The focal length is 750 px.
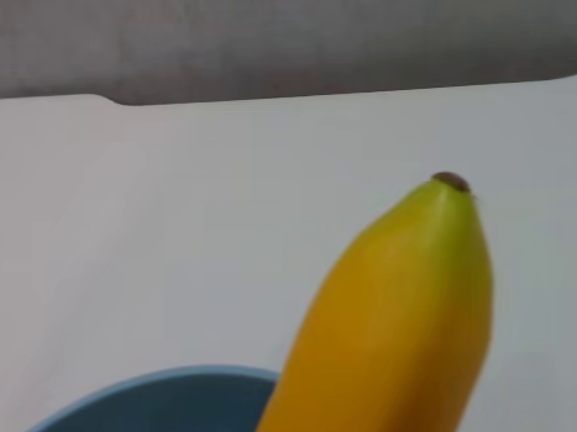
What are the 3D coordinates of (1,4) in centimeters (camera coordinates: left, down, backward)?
(20.5, -15.1, -54.6)

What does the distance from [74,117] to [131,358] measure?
248 mm

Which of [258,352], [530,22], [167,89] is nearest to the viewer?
[258,352]

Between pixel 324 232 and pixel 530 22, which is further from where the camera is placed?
pixel 530 22

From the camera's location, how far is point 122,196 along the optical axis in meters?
0.451

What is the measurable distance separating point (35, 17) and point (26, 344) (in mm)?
278

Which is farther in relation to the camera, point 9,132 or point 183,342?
point 9,132

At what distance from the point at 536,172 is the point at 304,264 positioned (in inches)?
5.13

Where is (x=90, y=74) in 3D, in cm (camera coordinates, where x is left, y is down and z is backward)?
(14.9, -10.6, -57.1)

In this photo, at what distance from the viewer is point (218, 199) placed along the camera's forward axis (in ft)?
1.406

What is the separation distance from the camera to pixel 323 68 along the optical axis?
1.716 ft

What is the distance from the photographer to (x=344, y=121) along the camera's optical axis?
1.519 ft

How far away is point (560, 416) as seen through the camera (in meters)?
0.282

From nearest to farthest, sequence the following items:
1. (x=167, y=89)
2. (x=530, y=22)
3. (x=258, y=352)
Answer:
(x=258, y=352)
(x=530, y=22)
(x=167, y=89)

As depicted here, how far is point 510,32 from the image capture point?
0.479 m

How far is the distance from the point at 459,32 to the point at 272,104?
128mm

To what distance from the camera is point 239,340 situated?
0.341m

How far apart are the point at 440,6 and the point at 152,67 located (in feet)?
0.691

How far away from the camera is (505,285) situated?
335mm

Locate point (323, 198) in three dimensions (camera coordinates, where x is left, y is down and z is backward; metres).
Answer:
(-0.019, -0.010, -0.409)

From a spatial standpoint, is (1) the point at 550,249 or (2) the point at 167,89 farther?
(2) the point at 167,89

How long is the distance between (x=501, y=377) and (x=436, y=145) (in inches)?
6.43

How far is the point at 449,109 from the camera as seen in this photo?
448 millimetres
